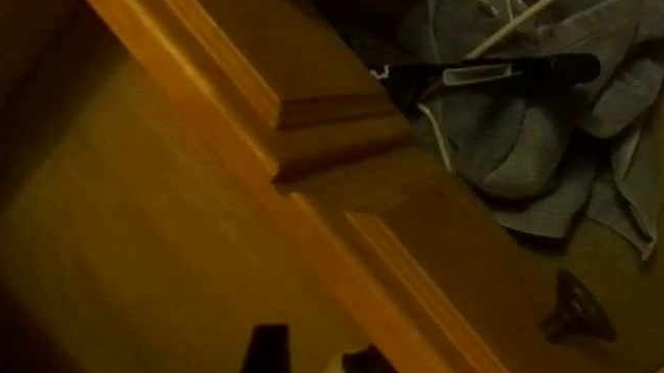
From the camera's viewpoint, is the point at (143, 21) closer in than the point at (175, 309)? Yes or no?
yes
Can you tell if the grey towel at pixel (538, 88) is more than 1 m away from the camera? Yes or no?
no
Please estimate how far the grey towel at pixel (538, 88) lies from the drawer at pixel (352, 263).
about 0.60 m
